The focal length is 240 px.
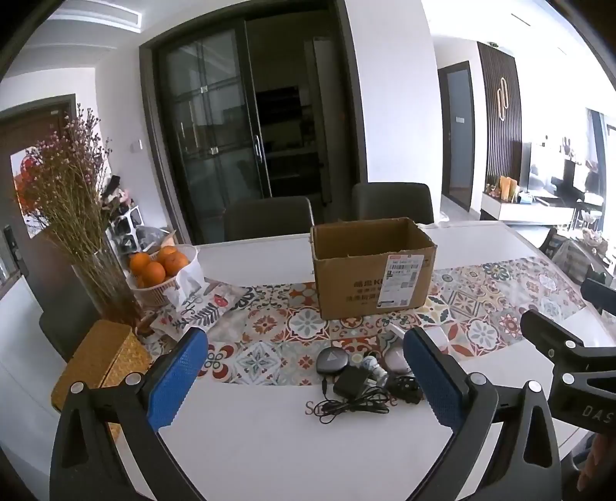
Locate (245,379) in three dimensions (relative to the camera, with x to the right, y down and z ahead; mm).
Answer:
(-110, 214, 385)

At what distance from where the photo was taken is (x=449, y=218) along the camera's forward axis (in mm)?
2585

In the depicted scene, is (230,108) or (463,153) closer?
(230,108)

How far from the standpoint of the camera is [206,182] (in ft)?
5.57

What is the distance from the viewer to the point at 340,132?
1579 millimetres

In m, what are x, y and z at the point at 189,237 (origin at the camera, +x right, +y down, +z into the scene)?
(-1.038, -0.223, 1.937)

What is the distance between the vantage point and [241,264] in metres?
0.74

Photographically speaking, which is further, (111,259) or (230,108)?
(230,108)

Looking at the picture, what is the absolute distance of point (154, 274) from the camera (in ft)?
1.79

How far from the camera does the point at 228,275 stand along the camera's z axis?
0.69 m

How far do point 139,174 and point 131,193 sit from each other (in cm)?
20.7

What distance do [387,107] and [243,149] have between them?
3.504ft

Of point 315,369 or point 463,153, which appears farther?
point 463,153

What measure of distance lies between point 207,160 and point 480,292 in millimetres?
1862

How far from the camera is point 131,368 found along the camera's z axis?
0.35m

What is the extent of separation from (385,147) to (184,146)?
1.51m

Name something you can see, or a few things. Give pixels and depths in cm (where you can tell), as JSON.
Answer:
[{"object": "patterned tissue pouch", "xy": [200, 304], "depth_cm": 48.7}, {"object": "small bulb", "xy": [373, 368], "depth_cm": 34.9}, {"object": "dark round puck", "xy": [333, 358], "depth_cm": 37.7}, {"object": "gold woven box", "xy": [100, 362]}, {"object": "open cardboard box", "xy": [371, 266], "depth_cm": 41.7}]

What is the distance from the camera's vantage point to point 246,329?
1.622 feet
